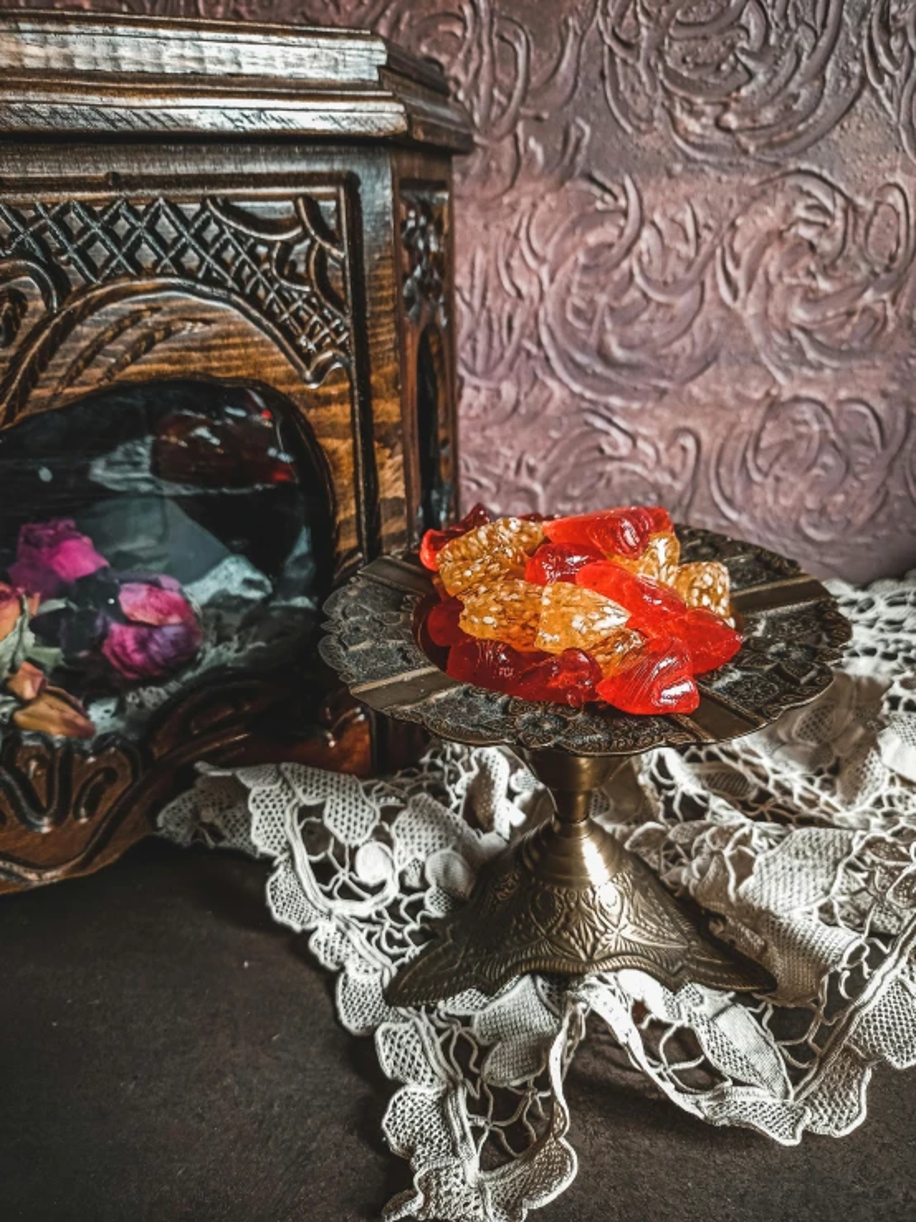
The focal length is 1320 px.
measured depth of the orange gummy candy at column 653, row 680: 17 inches
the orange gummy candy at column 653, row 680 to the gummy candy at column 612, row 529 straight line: 3 inches
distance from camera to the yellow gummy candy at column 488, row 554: 19 inches
